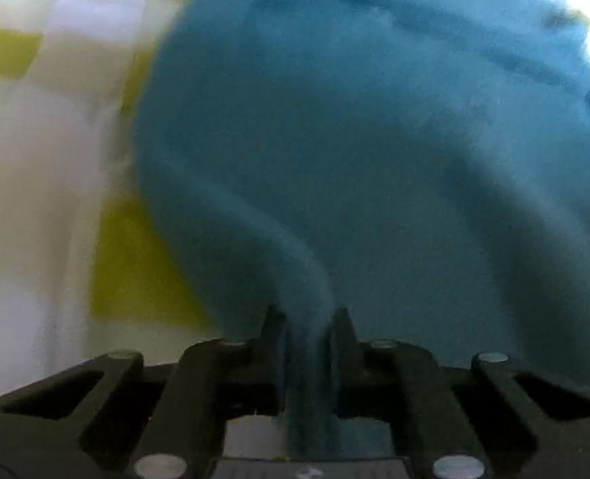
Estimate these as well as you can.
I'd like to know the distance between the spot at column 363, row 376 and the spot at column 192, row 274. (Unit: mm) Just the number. 94
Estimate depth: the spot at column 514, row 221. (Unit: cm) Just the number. 25.3
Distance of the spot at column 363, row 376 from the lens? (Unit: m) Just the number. 0.097
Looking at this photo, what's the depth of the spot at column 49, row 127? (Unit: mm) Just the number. 209
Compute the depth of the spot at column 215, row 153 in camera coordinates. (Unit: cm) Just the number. 22.0
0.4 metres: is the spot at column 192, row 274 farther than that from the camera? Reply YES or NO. NO
